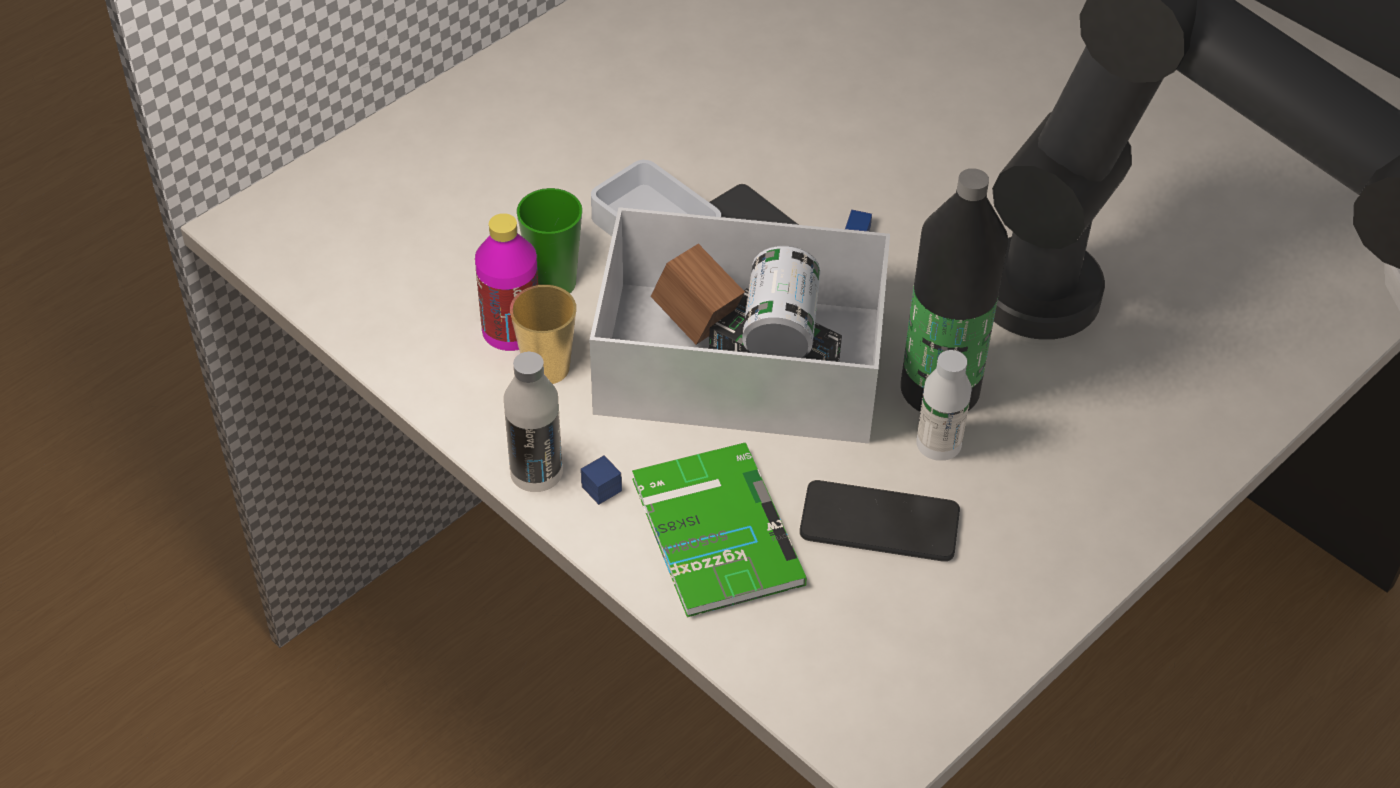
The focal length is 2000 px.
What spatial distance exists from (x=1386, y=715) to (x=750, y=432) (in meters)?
1.319

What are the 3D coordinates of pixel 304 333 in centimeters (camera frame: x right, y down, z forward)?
(-44.3, -6.8, 223.8)

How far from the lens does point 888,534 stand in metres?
2.053

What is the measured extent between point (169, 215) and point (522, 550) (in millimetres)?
980

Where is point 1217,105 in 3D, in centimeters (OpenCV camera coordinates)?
(65.1, -36.3, 251.5)

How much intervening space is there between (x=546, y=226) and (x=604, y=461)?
0.325 m

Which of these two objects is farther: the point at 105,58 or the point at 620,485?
the point at 105,58

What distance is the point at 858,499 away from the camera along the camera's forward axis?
6.833 ft

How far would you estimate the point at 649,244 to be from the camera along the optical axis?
223.6 centimetres

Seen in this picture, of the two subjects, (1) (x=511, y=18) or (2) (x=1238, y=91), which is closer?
(2) (x=1238, y=91)

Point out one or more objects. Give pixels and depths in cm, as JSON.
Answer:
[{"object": "cup", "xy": [552, 234], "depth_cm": 218.4}, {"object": "can", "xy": [782, 302], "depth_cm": 208.5}]

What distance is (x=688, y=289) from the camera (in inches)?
84.15

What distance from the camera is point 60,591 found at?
3.057 metres

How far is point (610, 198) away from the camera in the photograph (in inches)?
93.30

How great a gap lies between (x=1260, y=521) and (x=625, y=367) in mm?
1471

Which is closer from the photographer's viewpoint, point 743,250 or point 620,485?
point 620,485

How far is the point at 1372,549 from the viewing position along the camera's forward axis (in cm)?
306.4

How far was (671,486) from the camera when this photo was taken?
208.2cm
